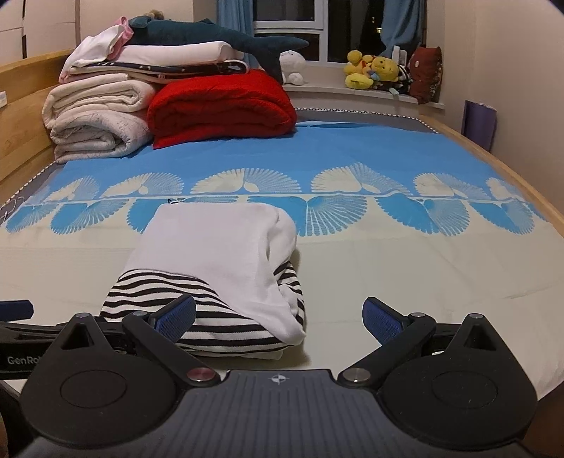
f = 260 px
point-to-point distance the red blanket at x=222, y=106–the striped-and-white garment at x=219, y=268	75 cm
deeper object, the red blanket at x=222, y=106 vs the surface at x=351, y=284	the red blanket at x=222, y=106
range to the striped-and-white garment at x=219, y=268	34 cm
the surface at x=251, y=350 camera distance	26 cm
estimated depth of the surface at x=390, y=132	107 cm
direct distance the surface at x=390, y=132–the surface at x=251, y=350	113 cm
